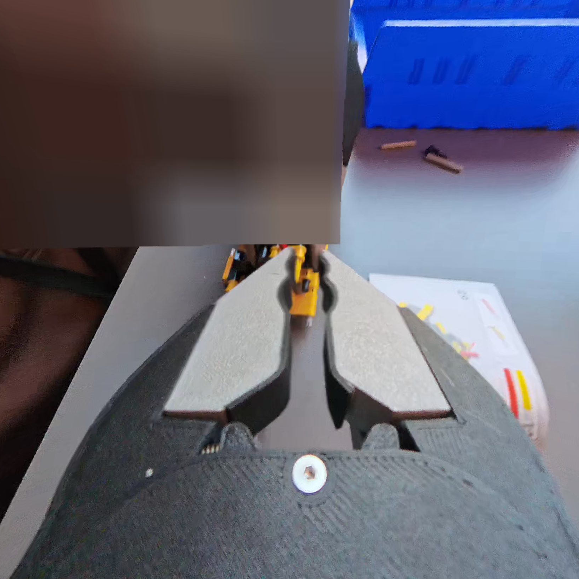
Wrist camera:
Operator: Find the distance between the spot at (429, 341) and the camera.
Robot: 8.1 cm
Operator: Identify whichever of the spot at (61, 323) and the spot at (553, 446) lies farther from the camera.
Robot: The spot at (61, 323)
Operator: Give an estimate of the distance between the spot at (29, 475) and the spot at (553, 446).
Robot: 31.2 cm
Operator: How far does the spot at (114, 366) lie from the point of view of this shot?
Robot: 21.1 cm
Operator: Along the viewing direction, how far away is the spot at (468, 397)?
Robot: 6.5 cm
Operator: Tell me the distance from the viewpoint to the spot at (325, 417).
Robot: 18.3 cm
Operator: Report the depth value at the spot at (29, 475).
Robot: 18.3 cm
